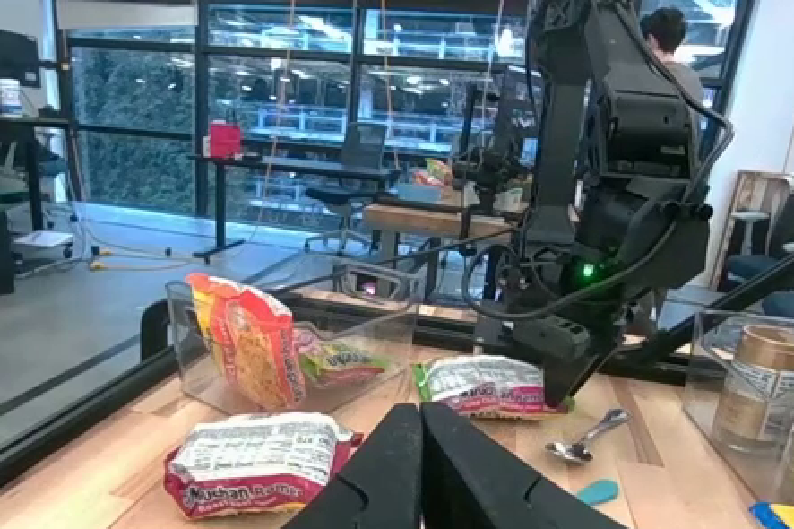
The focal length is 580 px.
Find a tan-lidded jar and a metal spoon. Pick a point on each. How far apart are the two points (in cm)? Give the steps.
Tan-lidded jar: at (773, 357), depth ≈ 51.6 cm
Metal spoon: at (574, 454), depth ≈ 50.8 cm
Difference across the image ≈ 20.1 cm
Depth difference = 51.6 − 50.8 = 0.8 cm
Total distance = √(difference across the image² + depth difference²) = √(20.1² + 0.8²) = 20.1 cm
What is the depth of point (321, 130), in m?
4.40
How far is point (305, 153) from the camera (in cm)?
447.4
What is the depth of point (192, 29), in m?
4.43
